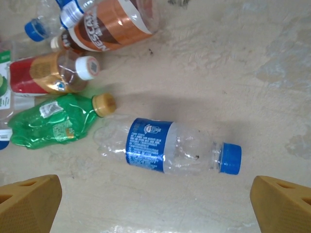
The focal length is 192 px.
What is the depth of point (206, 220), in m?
0.22
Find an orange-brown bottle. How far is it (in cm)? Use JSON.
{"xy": [109, 24], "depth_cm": 21.3}
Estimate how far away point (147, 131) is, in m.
0.20
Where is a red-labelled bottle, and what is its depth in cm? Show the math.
Position in the image: (46, 77)
Opposite edges: (52, 52), (55, 93)
Size in the image = √((55 − 52)² + (93 − 52)²) = 41 px
Real size ≈ 5.4 cm
Distance = focal length × real size ÷ size in the image = 192 × 5.4 ÷ 41 = 25.3 cm
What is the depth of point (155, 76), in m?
0.25
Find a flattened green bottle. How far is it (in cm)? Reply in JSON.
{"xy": [53, 123], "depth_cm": 26.6}
